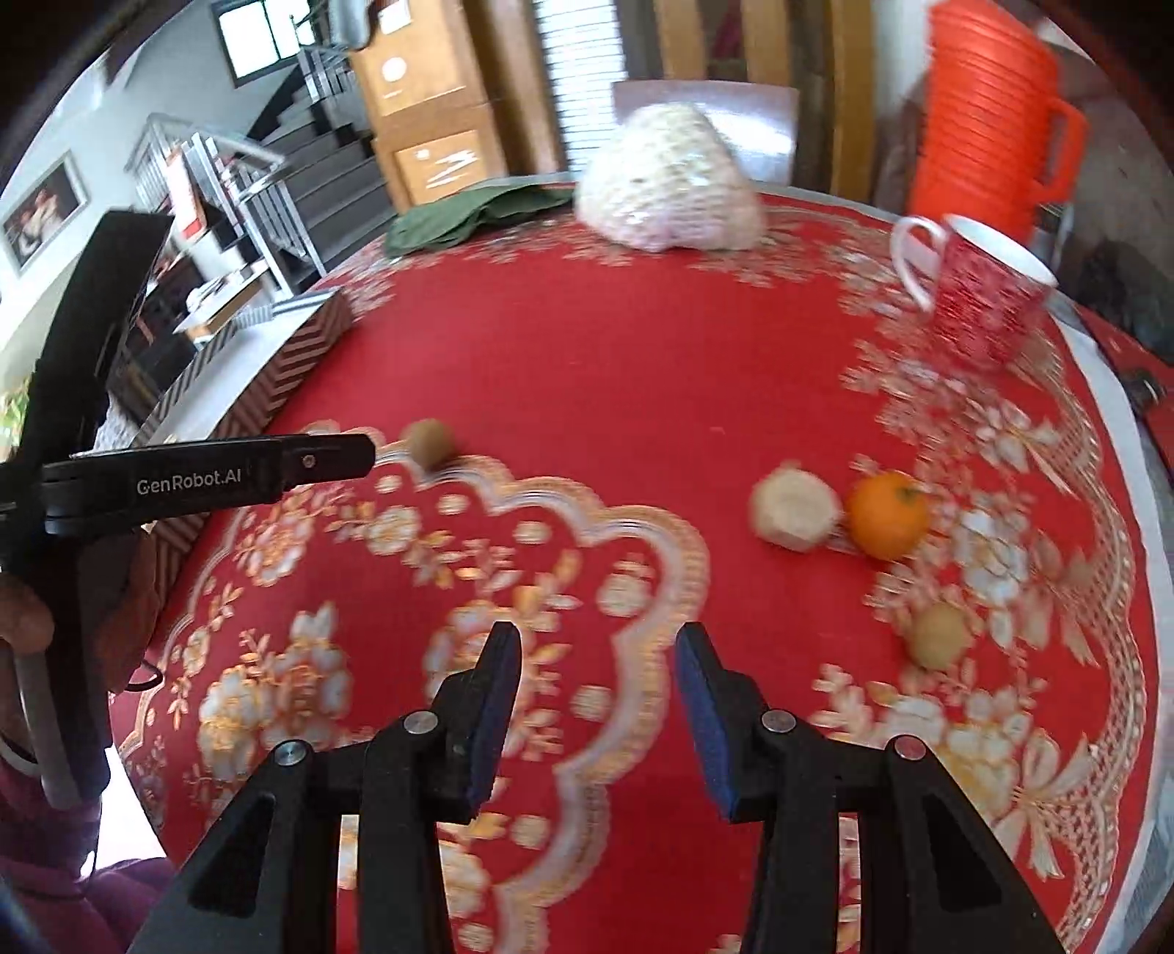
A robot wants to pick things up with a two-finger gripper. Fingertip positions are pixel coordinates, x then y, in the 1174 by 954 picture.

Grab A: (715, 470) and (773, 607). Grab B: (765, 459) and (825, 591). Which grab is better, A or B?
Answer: B

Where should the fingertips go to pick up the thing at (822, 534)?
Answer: [[762, 476], [823, 569]]

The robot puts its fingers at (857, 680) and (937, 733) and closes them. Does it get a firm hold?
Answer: No

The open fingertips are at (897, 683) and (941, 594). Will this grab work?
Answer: Yes

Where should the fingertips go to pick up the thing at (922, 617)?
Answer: [[902, 591], [952, 694]]

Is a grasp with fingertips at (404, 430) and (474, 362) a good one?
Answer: No

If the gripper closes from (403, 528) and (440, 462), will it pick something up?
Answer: No

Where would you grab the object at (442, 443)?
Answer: [[415, 484], [451, 426]]

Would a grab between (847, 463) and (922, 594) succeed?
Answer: Yes

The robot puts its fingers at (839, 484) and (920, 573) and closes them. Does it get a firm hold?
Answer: Yes

